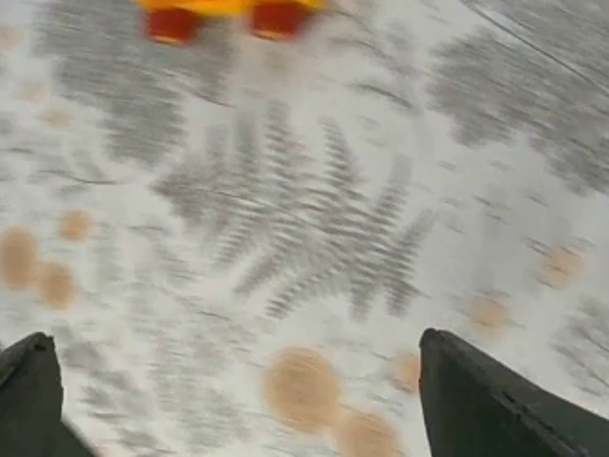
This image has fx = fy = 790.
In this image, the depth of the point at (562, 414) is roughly 102 mm.
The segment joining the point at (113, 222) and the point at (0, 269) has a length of 101 mm.
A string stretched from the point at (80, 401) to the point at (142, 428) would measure 50 mm.
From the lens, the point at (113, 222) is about 439 mm away.
